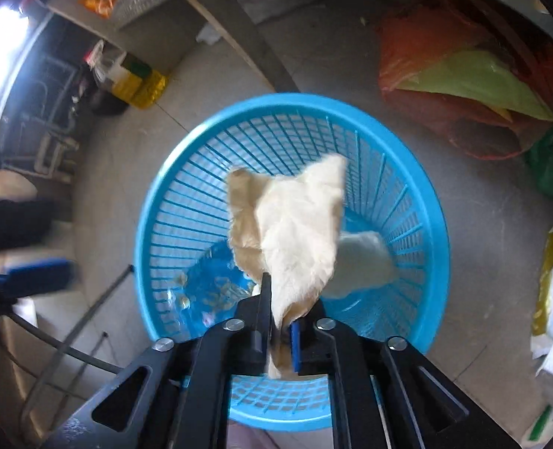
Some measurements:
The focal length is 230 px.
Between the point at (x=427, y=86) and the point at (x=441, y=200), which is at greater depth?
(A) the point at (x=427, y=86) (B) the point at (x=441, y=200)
(B)
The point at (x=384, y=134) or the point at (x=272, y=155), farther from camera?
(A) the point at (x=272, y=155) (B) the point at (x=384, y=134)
(A)
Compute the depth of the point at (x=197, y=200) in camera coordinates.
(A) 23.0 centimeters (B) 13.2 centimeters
(A)
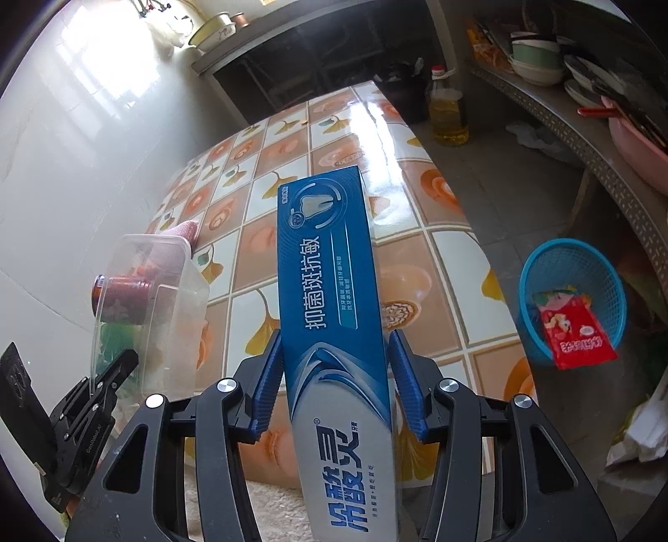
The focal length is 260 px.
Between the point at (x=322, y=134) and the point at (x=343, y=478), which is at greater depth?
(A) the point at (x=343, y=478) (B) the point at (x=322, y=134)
(B)
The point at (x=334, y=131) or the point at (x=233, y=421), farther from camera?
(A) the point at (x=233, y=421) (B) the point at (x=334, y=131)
(B)
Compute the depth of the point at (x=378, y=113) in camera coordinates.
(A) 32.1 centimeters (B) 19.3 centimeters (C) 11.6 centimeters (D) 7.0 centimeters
(A)
